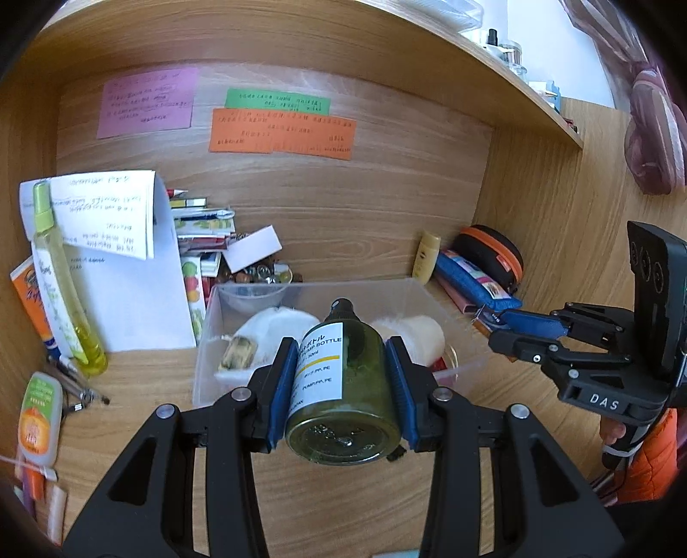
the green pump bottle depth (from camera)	8 cm
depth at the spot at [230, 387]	18 cm
